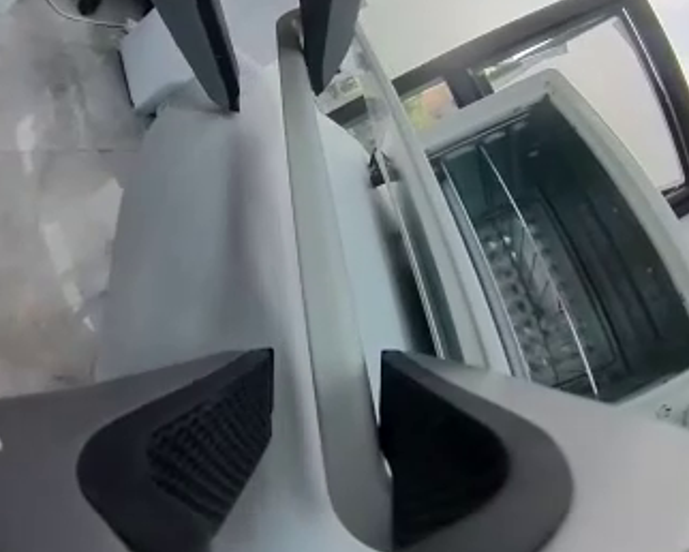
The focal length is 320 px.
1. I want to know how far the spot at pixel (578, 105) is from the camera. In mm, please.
Estimated at 273 mm.
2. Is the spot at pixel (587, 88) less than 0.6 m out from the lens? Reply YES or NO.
NO
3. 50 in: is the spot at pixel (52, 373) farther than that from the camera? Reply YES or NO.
NO
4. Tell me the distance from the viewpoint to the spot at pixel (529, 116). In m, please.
Its depth is about 0.327 m.
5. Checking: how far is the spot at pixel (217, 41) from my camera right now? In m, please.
Looks like 0.125 m.
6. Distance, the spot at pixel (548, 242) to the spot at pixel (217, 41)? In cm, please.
About 52.5 cm, straight-line.
